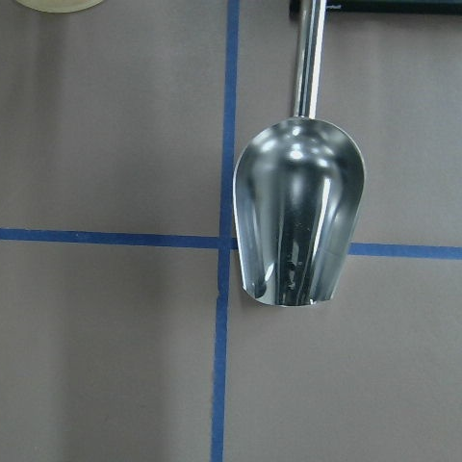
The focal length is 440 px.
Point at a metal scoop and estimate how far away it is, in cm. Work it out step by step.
Pixel: (299, 175)
Opposite edges: (243, 153), (359, 153)
Size in the image = 359 − 243 = 116 px
Actual size ≈ 8.4 cm
Depth = focal length × actual size ÷ size in the image = 440 × 8.4 ÷ 116 = 31.9 cm
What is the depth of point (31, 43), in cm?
40.0
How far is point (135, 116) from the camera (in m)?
0.388
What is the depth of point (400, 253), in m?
0.364
